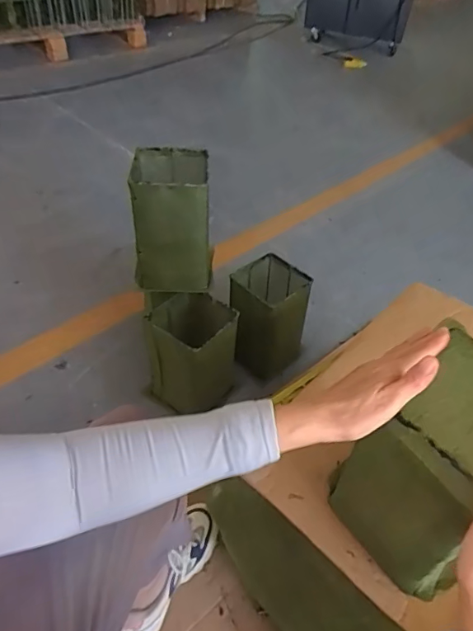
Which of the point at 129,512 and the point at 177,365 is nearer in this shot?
the point at 129,512

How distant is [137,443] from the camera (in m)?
0.399

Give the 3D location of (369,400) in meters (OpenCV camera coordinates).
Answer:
(0.112, 0.071, 0.385)

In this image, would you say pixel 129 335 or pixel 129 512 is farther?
pixel 129 335

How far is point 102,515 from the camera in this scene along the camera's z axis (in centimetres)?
39.7

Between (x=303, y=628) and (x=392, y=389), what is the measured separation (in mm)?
505

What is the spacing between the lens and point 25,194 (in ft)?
5.403

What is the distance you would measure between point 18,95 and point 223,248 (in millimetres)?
1454

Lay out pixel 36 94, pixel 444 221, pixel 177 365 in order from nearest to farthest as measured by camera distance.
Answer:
pixel 177 365 → pixel 444 221 → pixel 36 94

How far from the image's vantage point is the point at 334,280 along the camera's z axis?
1.390 metres

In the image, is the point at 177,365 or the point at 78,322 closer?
the point at 177,365

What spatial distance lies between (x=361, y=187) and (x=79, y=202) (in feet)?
3.533

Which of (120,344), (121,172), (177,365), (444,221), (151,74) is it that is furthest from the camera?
(151,74)

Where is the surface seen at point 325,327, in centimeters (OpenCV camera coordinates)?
(24.5, 3.3, 125.0)

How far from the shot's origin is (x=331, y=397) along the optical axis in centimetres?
40.3

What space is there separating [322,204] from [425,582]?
4.379ft

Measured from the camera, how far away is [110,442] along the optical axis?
1.302ft

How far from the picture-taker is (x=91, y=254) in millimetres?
1566

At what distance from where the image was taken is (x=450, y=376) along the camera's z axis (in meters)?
0.433

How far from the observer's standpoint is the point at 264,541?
2.266ft

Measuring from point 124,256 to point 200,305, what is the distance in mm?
573

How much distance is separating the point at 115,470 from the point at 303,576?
387mm

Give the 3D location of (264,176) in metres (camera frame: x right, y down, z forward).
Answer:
(0.118, -0.562, 1.877)
